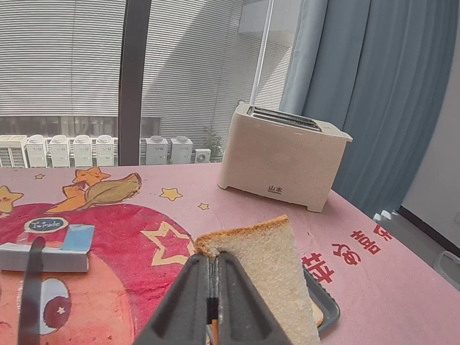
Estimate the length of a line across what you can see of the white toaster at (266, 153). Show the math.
Real size ≈ 21.6 cm
Endpoints: (226, 143), (337, 171)
Apparent size = √((337 - 226)² + (171 - 143)²) = 114 px
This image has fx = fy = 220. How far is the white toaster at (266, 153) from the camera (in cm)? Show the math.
Depth = focal length · real size / apparent size = 220 · 21.6 / 114 = 41.7 cm
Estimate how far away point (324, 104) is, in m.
0.731
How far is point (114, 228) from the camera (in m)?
0.296
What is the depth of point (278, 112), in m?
0.455
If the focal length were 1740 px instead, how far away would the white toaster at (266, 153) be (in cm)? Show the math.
Depth = focal length · real size / apparent size = 1740 · 21.6 / 114 = 329.7 cm
